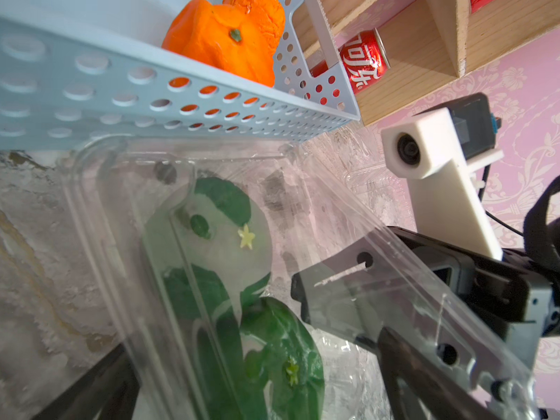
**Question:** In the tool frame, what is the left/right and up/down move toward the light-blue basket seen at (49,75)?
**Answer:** left by 63 millimetres / up by 89 millimetres

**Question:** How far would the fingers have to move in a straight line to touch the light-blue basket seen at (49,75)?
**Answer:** 111 millimetres

